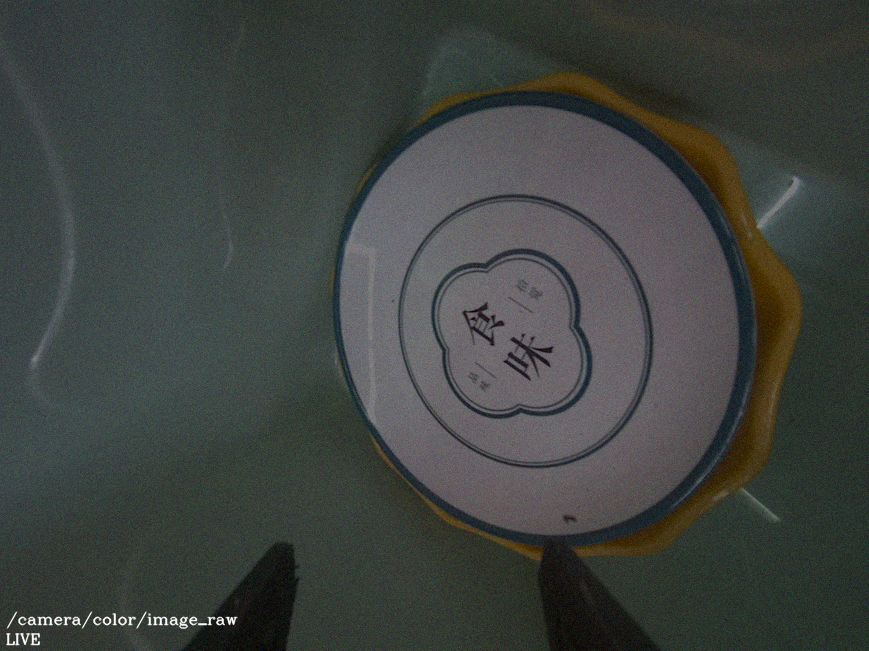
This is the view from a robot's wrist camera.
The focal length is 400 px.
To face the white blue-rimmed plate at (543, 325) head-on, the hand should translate 5.6 centimetres to the right and 1.6 centimetres up.
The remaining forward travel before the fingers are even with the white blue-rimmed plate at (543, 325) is 9.0 centimetres.
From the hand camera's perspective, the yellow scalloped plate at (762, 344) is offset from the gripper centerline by 2.9 centimetres up.
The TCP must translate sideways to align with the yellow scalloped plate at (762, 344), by 11.1 centimetres to the right.
